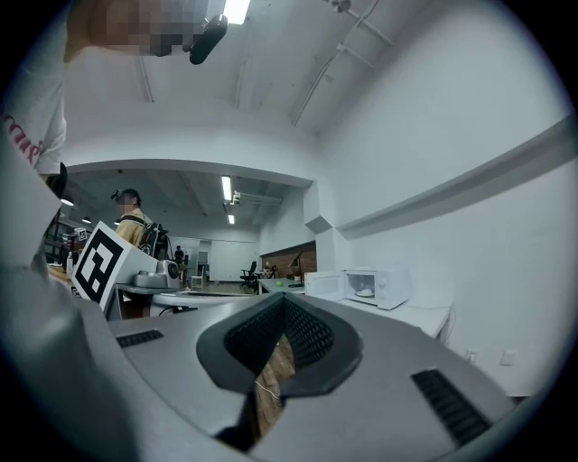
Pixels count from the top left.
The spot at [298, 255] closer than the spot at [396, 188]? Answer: no
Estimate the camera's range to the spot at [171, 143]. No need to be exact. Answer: 1.2 meters
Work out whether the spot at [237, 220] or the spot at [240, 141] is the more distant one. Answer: the spot at [237, 220]
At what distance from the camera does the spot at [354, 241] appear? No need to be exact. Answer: 1.4 meters
